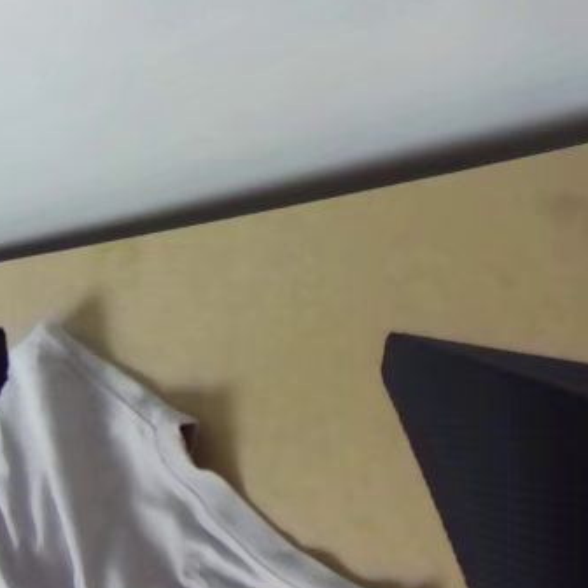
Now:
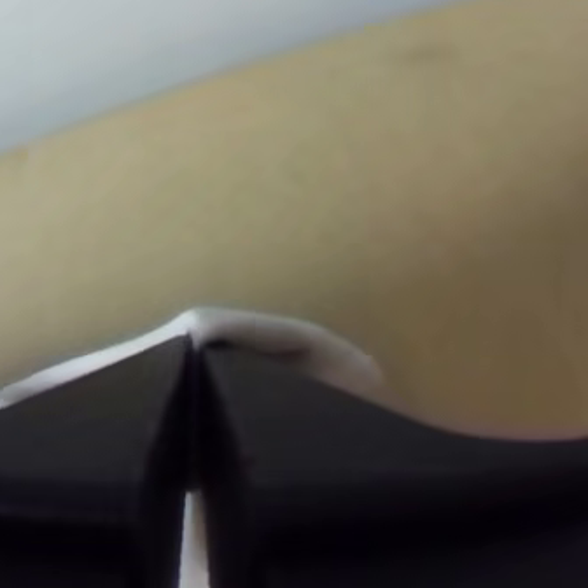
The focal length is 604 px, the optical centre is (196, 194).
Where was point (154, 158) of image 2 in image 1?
[317, 281]
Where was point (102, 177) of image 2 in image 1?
[259, 295]
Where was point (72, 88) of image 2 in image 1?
[197, 171]
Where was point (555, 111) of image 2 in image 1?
out of view
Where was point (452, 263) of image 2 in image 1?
out of view
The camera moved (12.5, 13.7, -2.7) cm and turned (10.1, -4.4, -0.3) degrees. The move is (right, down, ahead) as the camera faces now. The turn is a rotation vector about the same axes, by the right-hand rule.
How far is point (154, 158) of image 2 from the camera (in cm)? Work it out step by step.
Match in image 1: (317, 281)
Lens distortion: small
Without the rotation = (317, 281) rotated by (-10.1, 4.4, 0.3) degrees = (372, 397)
Shift in y = 397 − 158 = 239 px
Pixels from centre = 397 − 194 = 203 px
Depth = (focal length × move down − pixels from centre × move ahead) / shift = (604 × 13.7 − 203 × (-2.7)) / 239 = (8274.8 − (-548.1)) / 239 = 8822.9 / 239 = 36.9 cm
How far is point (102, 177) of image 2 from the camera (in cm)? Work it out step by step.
Match in image 1: (259, 295)
Lens distortion: small
Without the rotation = (259, 295) rotated by (-10.1, 4.4, 0.3) degrees = (310, 411)
Shift in y = 411 − 177 = 234 px
Pixels from centre = 411 − 194 = 217 px
Depth = (focal length × move down − pixels from centre × move ahead) / shift = (604 × 13.7 − 217 × (-2.7)) / 234 = (8274.8 − (-585.9)) / 234 = 8860.7 / 234 = 37.9 cm
